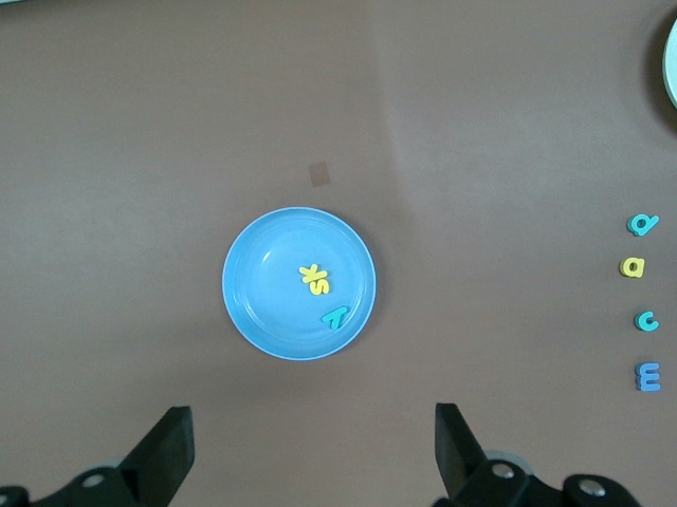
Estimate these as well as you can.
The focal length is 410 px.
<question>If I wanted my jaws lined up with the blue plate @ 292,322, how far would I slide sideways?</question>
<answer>5.6 centimetres to the left.</answer>
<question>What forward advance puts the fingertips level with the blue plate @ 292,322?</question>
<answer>Roughly 37.9 centimetres.</answer>
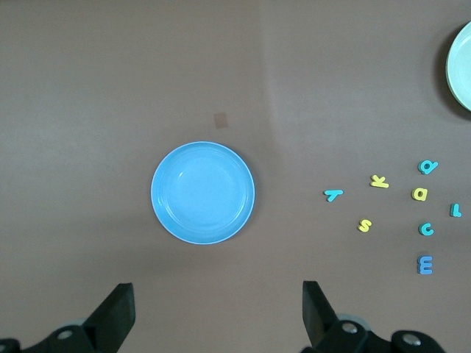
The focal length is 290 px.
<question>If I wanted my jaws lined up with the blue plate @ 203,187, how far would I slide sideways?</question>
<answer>5.8 centimetres to the left.</answer>
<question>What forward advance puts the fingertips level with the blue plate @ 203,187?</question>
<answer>Roughly 40.2 centimetres.</answer>
